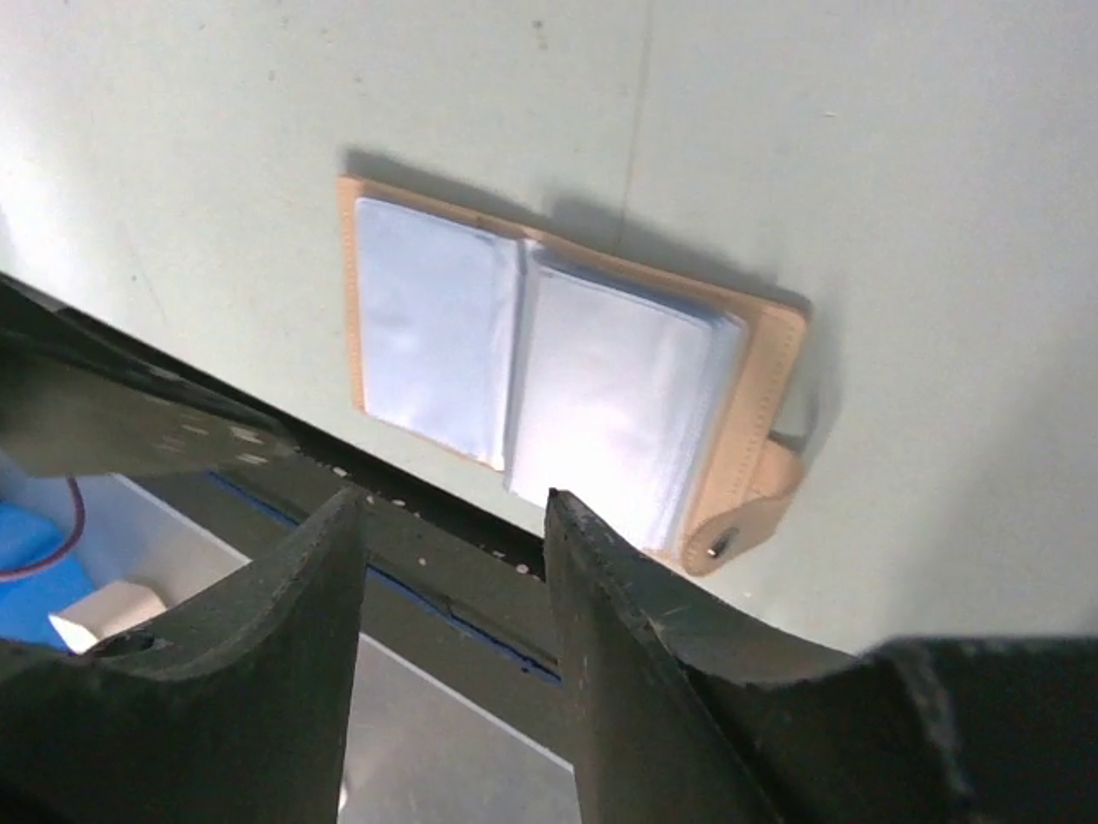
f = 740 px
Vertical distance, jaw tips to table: 3.9 inches
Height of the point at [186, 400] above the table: 4.5 inches
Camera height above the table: 7.4 inches
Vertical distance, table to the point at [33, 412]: 5.3 inches
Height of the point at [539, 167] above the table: 0.0 inches
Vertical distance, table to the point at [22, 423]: 5.3 inches
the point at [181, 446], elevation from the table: 4.5 inches
